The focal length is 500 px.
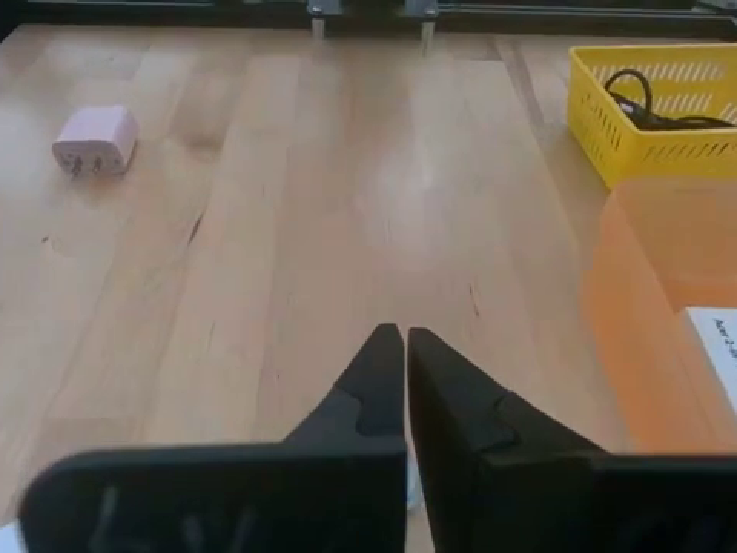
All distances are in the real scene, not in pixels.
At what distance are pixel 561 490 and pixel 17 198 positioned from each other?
1.221 ft

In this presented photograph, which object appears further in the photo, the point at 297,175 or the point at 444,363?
the point at 297,175

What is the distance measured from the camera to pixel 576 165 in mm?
361

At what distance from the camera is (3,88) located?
15.88 inches

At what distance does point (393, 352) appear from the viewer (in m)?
0.09

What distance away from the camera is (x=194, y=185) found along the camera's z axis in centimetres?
33.2

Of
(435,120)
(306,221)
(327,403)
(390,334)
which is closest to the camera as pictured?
(327,403)

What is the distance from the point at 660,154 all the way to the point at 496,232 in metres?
0.11

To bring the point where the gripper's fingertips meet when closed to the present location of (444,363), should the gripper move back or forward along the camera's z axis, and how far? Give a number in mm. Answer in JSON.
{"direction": "back", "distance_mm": 24}

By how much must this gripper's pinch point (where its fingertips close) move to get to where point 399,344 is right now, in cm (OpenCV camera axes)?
(-0.5, -0.6, -1.6)

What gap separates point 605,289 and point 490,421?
0.21 m

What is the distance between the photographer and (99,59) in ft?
1.44

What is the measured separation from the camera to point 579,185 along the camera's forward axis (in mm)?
345

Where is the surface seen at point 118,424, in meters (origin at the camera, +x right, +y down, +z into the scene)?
(-0.111, 0.066, 0.223)

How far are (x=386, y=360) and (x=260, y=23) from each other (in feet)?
1.61

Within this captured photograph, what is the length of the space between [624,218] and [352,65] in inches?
11.90

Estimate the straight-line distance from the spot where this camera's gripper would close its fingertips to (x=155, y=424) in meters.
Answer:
0.16

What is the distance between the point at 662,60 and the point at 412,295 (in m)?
0.28

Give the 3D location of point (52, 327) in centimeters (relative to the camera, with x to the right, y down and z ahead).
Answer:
(-16.1, 2.6, 25.6)

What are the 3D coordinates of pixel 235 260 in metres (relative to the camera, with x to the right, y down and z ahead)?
(-0.077, -0.009, 0.290)

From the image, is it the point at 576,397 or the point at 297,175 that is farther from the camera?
the point at 297,175

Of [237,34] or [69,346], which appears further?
[237,34]

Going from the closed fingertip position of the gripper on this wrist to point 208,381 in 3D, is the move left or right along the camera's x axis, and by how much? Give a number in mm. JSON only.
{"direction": "left", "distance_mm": 88}

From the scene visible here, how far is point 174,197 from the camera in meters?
0.32

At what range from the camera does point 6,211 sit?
1.019 feet

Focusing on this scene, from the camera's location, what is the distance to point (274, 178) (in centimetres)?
34.0

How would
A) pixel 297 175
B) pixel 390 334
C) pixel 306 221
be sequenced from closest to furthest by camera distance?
1. pixel 390 334
2. pixel 306 221
3. pixel 297 175
